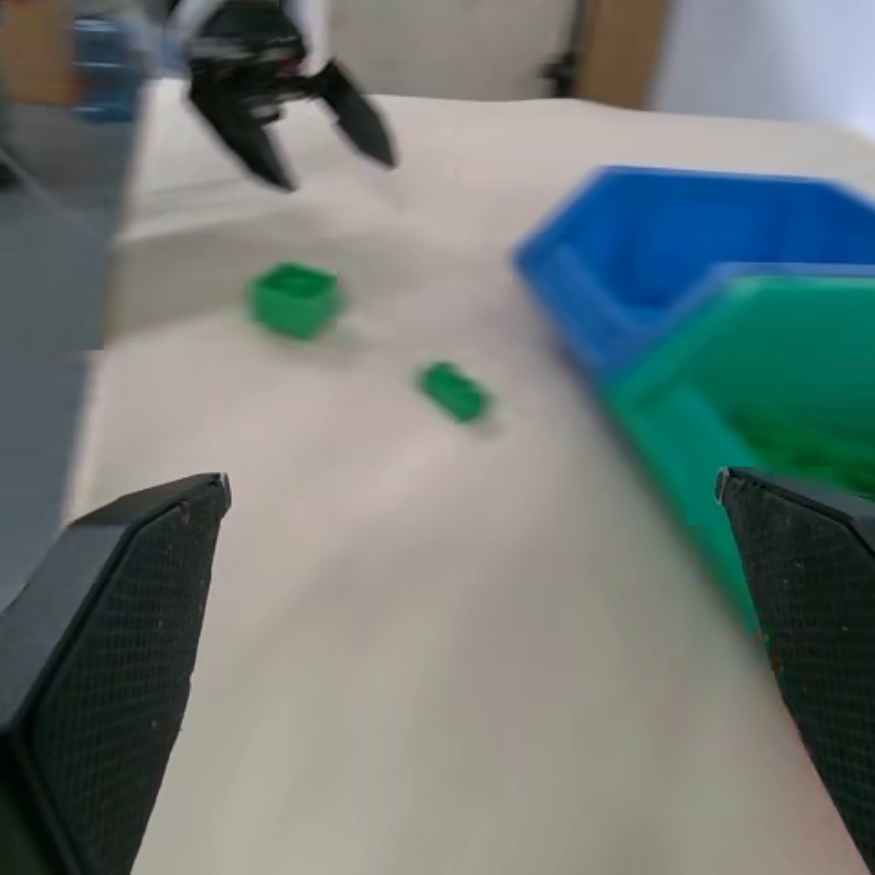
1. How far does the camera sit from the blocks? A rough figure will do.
325 millimeters
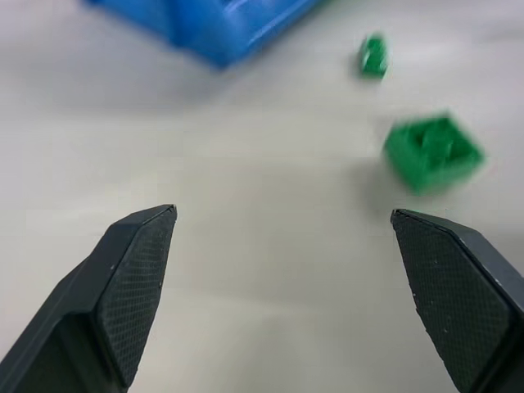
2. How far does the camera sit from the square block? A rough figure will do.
159 millimeters
